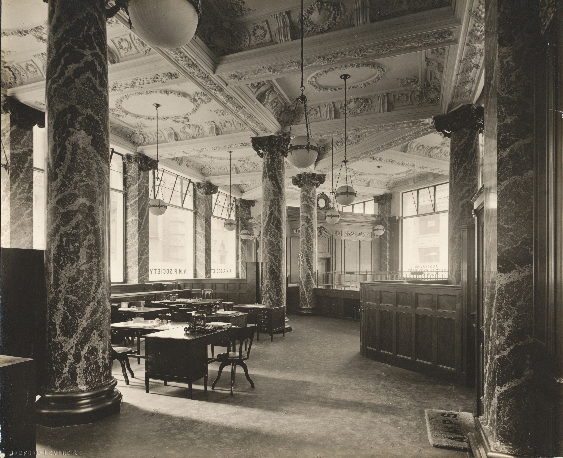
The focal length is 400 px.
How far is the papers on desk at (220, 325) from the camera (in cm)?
609.8
